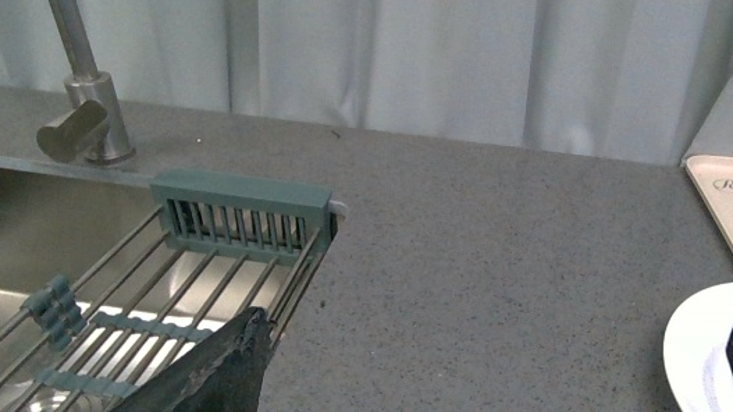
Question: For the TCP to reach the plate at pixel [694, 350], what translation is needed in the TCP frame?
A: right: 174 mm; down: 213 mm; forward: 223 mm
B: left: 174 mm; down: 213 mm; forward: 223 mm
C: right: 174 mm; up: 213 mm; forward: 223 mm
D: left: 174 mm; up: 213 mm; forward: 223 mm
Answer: A

